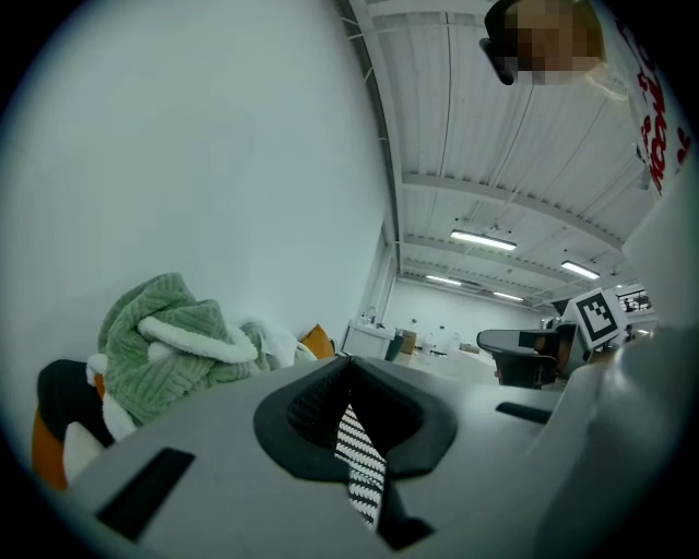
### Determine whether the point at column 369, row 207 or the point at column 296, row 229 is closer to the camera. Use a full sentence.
When the point at column 369, row 207 and the point at column 296, row 229 are compared by distance to the camera, the closer is the point at column 296, row 229.

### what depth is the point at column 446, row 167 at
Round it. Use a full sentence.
Measured from the camera, the point at column 446, row 167 is 66 inches away.

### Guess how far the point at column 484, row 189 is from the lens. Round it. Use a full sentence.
The distance between the lens and the point at column 484, row 189 is 64 inches.

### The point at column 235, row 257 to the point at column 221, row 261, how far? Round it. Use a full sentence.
From the point at column 235, row 257 to the point at column 221, row 261 it is 2 inches.

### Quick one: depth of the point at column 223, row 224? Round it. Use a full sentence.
From the viewpoint of this photo, the point at column 223, row 224 is 16 inches away.

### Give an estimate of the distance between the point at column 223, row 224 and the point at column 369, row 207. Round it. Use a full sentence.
Taking depth into account, the point at column 223, row 224 and the point at column 369, row 207 are 58 inches apart.

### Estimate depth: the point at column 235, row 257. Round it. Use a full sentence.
The camera sees the point at column 235, row 257 at a depth of 19 inches.

